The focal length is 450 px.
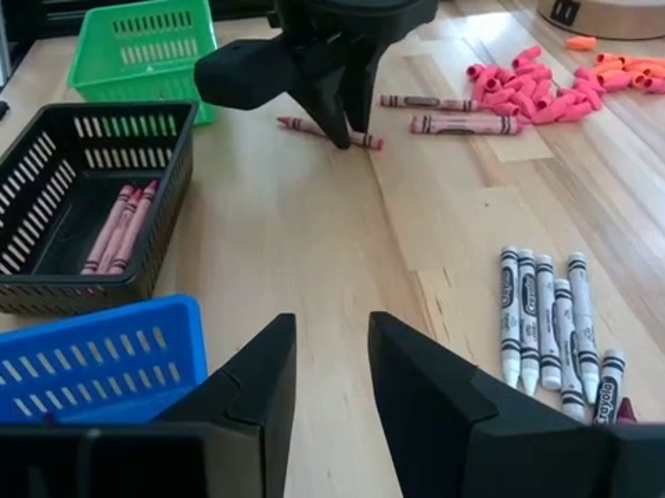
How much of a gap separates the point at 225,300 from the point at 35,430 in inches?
8.82

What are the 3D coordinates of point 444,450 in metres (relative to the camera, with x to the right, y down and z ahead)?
(0.016, 0.030, 0.068)

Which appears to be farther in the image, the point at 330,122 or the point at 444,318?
the point at 330,122

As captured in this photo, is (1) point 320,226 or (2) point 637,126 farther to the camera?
(2) point 637,126

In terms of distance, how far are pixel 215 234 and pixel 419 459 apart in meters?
0.234

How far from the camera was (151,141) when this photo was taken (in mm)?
310

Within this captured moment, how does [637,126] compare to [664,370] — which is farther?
[637,126]

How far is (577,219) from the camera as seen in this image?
301 mm

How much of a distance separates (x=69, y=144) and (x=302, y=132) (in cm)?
17.5

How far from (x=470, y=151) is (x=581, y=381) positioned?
0.614 ft

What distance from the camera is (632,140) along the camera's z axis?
359 millimetres

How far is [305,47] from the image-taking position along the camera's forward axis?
28.0cm

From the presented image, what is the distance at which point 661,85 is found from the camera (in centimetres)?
39.8

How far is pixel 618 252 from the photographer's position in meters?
0.282

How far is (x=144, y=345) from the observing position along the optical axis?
19.2 centimetres

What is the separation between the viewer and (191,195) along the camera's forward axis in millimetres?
313

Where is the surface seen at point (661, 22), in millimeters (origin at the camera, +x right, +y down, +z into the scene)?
(315, -218, 459)

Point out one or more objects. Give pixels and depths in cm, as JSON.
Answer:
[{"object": "blue tray", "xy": [49, 372], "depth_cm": 18.5}]
